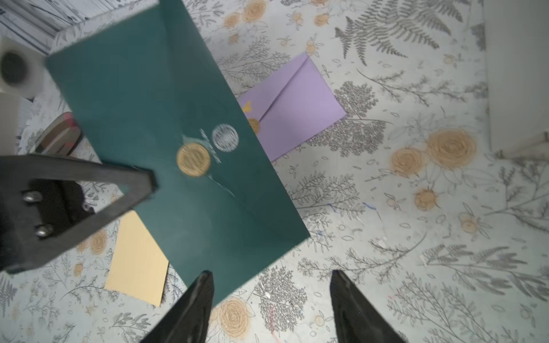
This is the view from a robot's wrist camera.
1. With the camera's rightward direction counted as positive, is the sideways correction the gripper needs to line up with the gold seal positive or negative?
negative
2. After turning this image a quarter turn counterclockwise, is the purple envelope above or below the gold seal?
above
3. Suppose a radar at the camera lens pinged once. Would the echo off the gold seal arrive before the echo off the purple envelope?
yes
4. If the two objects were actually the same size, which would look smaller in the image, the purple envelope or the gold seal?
the purple envelope
